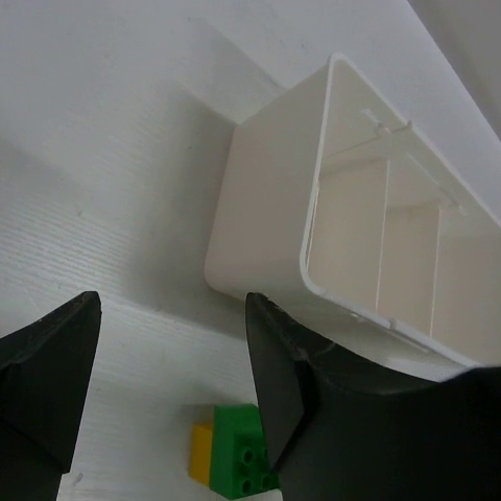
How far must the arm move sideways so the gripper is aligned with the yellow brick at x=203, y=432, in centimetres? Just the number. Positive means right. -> 1.1
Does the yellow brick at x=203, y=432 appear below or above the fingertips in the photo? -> below
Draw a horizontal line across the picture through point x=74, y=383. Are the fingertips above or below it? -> above
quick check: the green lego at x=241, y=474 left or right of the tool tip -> right
